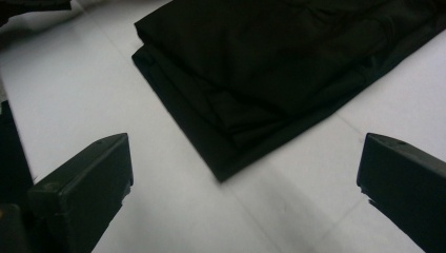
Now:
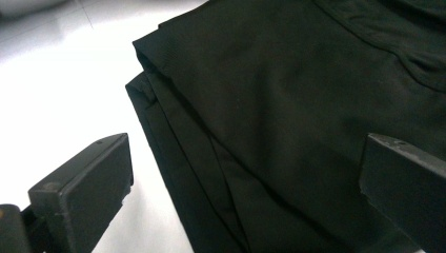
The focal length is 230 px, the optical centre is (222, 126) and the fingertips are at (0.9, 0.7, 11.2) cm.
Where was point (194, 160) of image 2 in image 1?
[185, 93]
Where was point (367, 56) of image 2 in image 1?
[290, 12]
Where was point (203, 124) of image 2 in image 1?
[188, 70]
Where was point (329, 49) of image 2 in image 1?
[266, 12]
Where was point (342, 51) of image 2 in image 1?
[274, 12]
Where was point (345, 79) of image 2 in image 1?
[277, 28]
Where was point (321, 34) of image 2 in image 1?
[260, 4]
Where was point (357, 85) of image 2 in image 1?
[284, 30]
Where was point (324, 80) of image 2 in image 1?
[264, 31]
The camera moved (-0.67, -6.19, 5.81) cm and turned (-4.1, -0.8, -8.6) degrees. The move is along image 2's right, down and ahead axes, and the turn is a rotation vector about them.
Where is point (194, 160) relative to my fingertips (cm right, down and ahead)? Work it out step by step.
Match in image 1: (185, 93)
Lens distortion: small
With the camera's turn undone = (185, 93) rotated by (4.1, 0.8, 8.6) degrees = (194, 71)
Shift in y = 71 - 160 = -89 px
Pixels from centre = 71 - 126 = -55 px
Depth = (focal length * move down - pixels from centre * move ahead) / shift = (230 * (-6.19) - (-55) * 5.81) / (-89) = (-1423.7 - (-319.55)) / (-89) = -1104.15 / (-89) = 12.4 cm
Right of the camera = (x - centre x) * depth / focal length = (194 - 222) * 12.4 / 230 = -1.5 cm
Down from the camera = (y - centre y) * depth / focal length = (160 - 126) * 12.4 / 230 = 1.8 cm
From the fingertips = (right, down, depth) - fingertips = (-1.5, 1.8, 12.4) - (0.9, 0.7, 11.2) = (-2.4, 1.1, 1.2) cm
Between the fingers? maybe
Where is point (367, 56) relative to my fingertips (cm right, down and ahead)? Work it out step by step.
Match in image 1: (290, 12)
Lens distortion: small
With the camera's turn undone = (290, 12) rotated by (4.1, 0.8, 8.6) degrees = (314, 3)
Shift in x = 314 - 367 = -53 px
Pixels from centre = 314 - 222 = 92 px
Depth = (focal length * move right - pixels from centre * move ahead) / shift = (230 * (-0.67) - 92 * 5.81) / (-53) = (-154.1 - 534.52) / (-53) = -688.62 / (-53) = 13.0 cm
Right of the camera = (x - centre x) * depth / focal length = (367 - 222) * 13.0 / 230 = 8.2 cm
Down from the camera = (y - centre y) * depth / focal length = (56 - 126) * 13.0 / 230 = -4.0 cm
From the fingertips = (right, down, depth) - fingertips = (8.2, -4.0, 13.0) - (0.9, 0.7, 11.2) = (7.3, -4.7, 1.8) cm
Between the fingers? no
